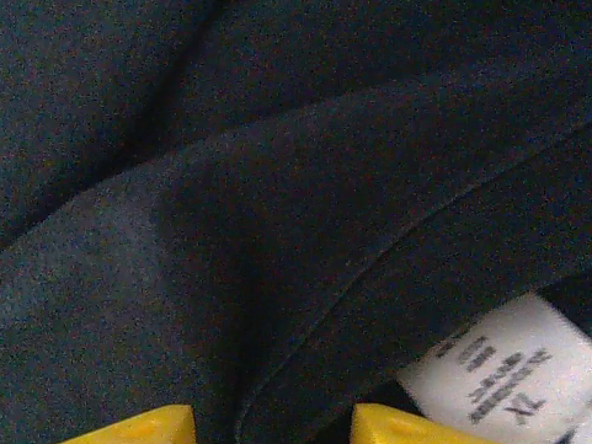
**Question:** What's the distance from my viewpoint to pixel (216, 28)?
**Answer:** Roughly 0.111 m.

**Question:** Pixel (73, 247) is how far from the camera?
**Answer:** Roughly 0.107 m.

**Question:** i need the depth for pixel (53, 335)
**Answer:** Roughly 0.111 m.

